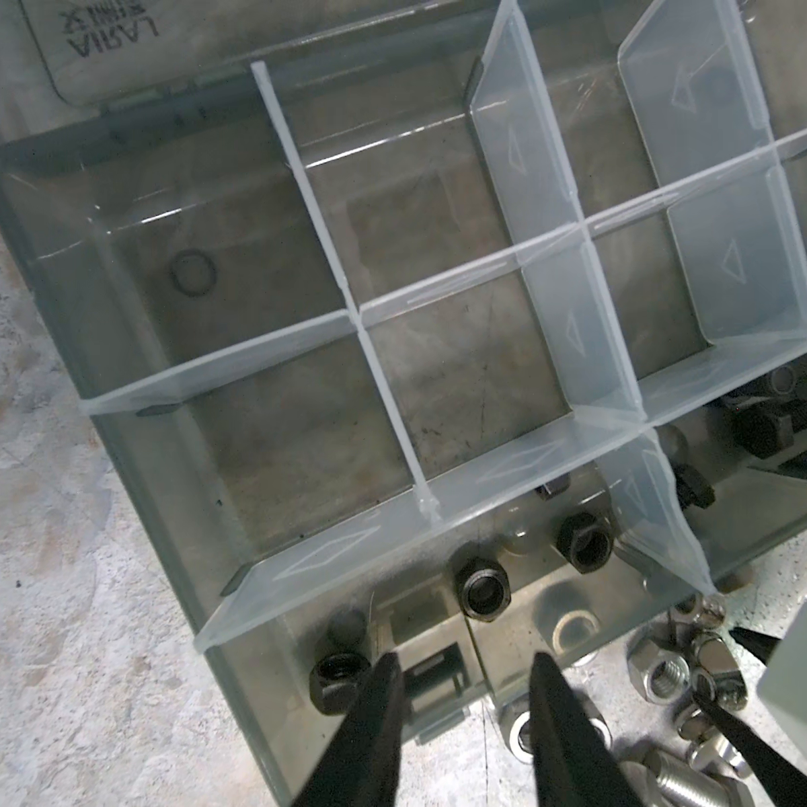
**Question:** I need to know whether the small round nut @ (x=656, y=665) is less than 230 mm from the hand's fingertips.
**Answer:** Yes

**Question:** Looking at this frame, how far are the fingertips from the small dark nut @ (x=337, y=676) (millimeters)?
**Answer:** 98 mm

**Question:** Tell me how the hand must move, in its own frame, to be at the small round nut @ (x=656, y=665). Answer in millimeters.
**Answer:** Right 88 mm, then down 98 mm, then forward 73 mm

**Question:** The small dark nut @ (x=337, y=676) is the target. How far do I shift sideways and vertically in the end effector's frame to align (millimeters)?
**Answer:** Left 46 mm, then down 70 mm

